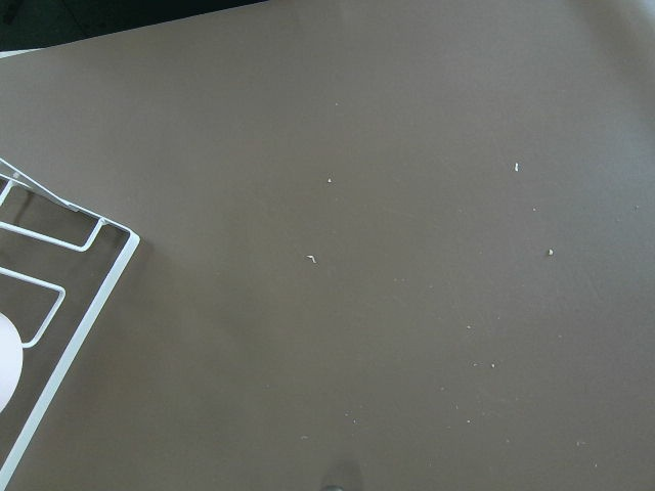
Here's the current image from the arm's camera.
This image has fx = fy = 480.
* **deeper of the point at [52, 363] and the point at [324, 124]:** the point at [324, 124]
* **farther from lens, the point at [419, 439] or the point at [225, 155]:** the point at [225, 155]
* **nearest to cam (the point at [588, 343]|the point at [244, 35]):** the point at [588, 343]
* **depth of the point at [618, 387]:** 33 centimetres
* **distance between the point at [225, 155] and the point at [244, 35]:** 11 centimetres
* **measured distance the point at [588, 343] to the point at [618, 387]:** 3 centimetres
